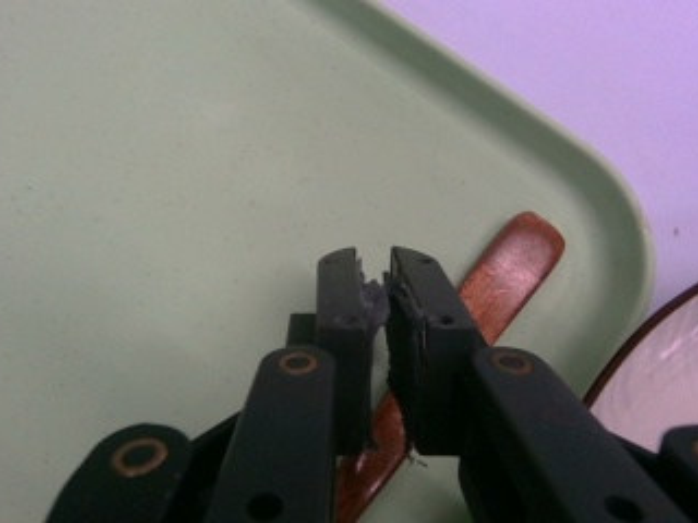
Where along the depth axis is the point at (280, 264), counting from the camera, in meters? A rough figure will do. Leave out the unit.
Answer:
0.12
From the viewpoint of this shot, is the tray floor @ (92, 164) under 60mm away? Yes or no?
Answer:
No
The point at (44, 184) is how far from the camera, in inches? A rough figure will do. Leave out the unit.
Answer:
5
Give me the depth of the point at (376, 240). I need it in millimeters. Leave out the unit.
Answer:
128
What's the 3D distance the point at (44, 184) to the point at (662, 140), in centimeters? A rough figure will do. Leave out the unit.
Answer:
18
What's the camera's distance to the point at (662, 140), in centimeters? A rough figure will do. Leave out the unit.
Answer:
15
